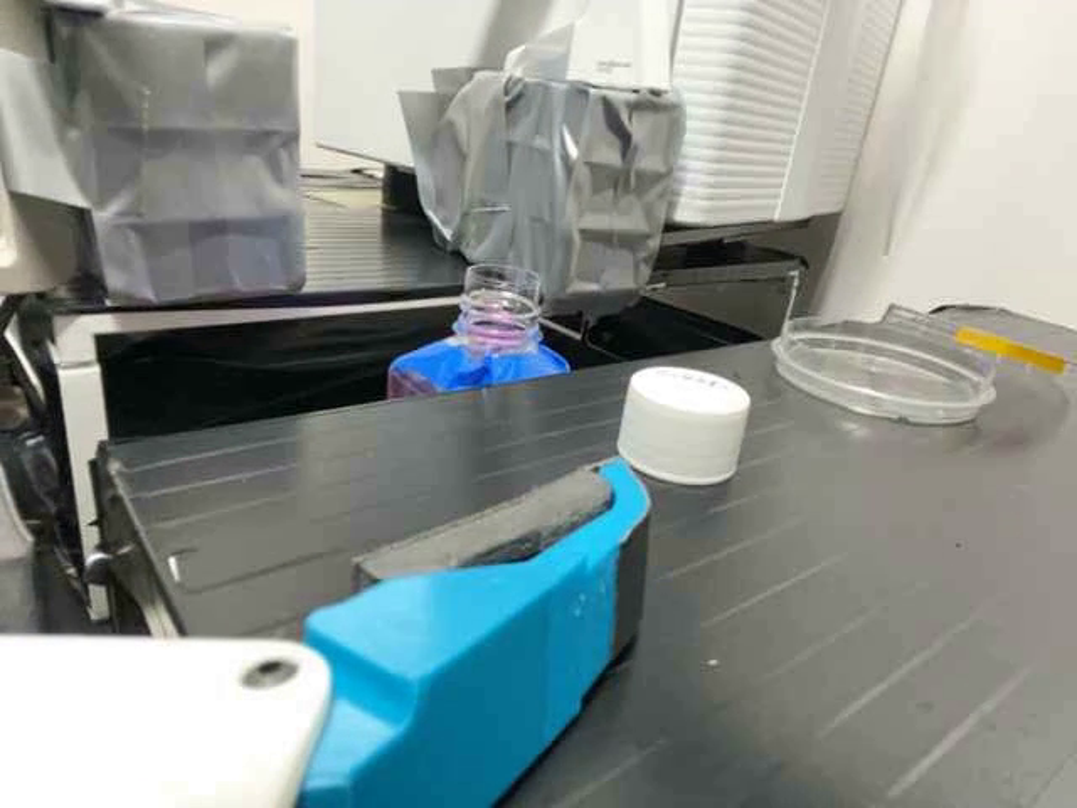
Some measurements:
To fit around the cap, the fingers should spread 3.9 cm.
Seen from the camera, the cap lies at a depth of 22.3 cm.
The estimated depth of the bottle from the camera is 30.9 cm.
